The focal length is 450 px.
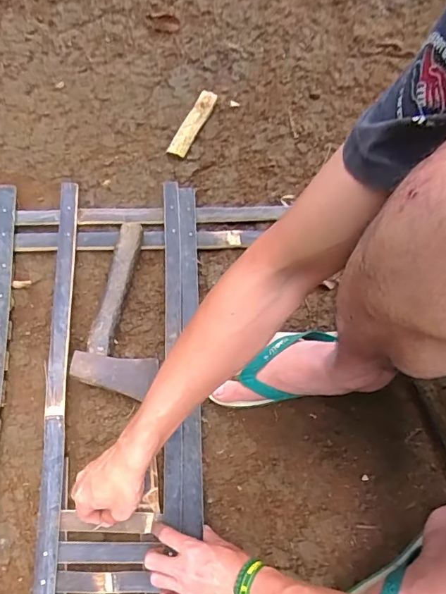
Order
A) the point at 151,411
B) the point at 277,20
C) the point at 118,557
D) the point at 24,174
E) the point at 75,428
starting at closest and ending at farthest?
the point at 151,411, the point at 118,557, the point at 75,428, the point at 24,174, the point at 277,20

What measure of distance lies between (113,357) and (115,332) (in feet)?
0.135

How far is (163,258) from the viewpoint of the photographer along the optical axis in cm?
73.6

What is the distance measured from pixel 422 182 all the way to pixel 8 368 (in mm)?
570

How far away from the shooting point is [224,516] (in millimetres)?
561

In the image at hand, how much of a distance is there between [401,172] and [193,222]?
1.514ft

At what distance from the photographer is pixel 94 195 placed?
77.4 centimetres

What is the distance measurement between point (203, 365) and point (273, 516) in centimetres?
28.5

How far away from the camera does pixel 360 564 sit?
22.10 inches

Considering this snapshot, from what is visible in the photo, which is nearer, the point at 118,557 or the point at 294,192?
the point at 118,557

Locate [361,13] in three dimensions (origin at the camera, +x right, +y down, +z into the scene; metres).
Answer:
(0.239, -0.495, 1.046)

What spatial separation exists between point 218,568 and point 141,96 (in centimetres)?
77.6

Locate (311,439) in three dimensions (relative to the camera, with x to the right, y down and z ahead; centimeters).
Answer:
(12.3, 21.0, 63.4)

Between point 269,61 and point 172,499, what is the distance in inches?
31.04

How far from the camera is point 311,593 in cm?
37.5

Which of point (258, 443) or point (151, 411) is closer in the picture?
point (151, 411)

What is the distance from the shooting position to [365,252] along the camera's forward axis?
266 millimetres

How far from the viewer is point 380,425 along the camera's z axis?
660 millimetres

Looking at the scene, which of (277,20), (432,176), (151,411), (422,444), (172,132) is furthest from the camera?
(277,20)

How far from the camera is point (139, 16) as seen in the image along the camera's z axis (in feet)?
3.118

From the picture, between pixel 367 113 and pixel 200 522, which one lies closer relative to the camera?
pixel 367 113

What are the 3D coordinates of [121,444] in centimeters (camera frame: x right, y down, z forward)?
(-11.1, 16.3, 45.4)

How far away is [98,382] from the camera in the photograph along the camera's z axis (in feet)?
1.987
